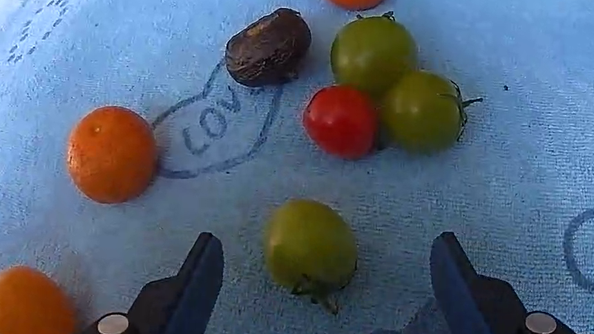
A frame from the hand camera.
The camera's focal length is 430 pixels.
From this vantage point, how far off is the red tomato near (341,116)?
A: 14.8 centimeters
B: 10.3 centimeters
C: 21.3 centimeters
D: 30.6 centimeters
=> A
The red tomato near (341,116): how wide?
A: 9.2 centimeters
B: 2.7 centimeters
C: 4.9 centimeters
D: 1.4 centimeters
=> B
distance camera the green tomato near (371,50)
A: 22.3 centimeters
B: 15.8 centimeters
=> B
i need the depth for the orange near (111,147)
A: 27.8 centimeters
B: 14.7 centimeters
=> B
